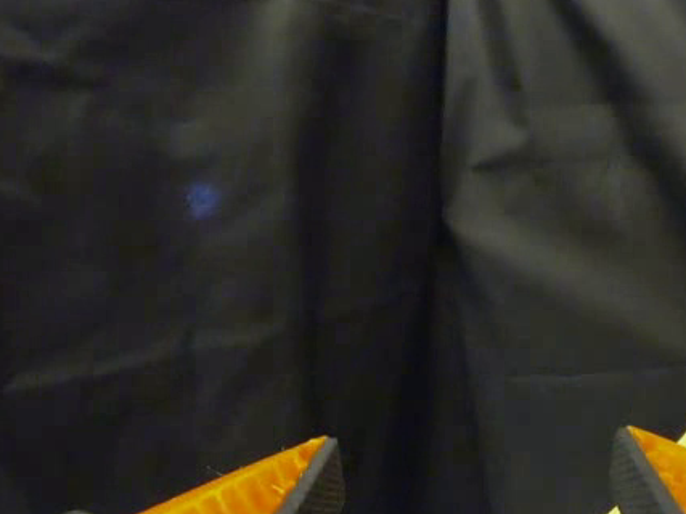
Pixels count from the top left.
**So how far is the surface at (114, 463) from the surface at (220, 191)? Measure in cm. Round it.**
31 cm

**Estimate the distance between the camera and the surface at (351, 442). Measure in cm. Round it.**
59 cm

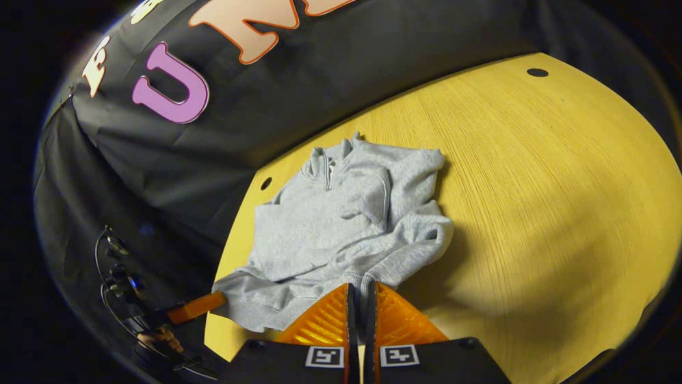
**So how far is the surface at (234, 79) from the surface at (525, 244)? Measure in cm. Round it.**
66 cm

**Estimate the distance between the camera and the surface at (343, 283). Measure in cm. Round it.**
14 cm

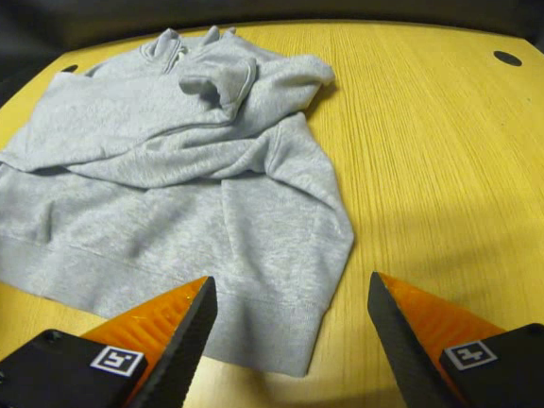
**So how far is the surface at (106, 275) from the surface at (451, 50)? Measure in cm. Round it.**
56 cm

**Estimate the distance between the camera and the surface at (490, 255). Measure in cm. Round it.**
19 cm

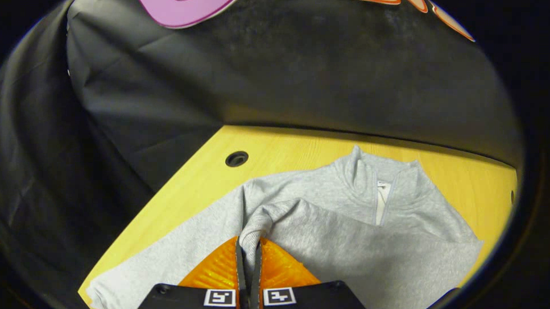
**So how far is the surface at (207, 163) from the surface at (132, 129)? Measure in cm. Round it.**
31 cm

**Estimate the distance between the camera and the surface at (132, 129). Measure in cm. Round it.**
45 cm

